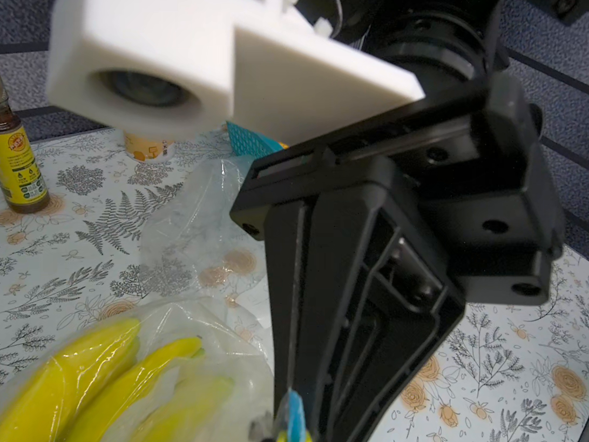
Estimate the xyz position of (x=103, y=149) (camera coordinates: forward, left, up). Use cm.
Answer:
(55.2, 28.9, 9.9)

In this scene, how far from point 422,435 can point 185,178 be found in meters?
0.43

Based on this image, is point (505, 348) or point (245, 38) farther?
point (505, 348)

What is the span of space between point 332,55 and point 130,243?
0.40 metres

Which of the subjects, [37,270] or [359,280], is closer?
[359,280]

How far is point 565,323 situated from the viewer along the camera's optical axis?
486 mm

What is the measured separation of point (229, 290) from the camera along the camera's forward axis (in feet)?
1.36

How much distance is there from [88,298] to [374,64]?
0.38 meters

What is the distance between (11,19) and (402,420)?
643 millimetres

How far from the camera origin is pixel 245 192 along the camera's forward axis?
0.15 meters

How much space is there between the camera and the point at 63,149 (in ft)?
1.75

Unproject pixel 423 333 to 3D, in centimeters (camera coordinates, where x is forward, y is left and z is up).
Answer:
(12.4, -4.4, -3.6)

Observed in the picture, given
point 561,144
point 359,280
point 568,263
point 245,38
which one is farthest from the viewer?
point 561,144

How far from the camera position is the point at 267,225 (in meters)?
0.13

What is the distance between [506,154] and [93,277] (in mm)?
409

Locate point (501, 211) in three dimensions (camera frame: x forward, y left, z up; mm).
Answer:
(103, -57, 2)

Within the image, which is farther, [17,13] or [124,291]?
[17,13]

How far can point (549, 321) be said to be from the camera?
1.581 feet

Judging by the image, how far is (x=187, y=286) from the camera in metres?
0.41

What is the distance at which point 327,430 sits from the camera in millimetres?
99

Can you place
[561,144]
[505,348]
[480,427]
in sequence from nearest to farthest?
[480,427], [505,348], [561,144]

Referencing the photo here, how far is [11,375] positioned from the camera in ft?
0.99

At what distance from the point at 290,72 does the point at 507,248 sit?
8.3 centimetres
